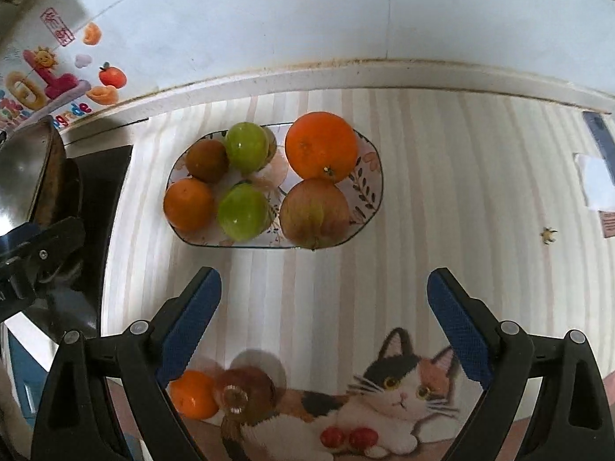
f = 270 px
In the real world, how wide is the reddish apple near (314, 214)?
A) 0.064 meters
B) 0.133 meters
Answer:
A
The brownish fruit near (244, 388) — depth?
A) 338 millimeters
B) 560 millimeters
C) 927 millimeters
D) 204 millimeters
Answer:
D
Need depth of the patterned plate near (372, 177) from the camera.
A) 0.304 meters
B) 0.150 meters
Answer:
A
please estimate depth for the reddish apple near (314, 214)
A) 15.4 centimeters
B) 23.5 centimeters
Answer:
B
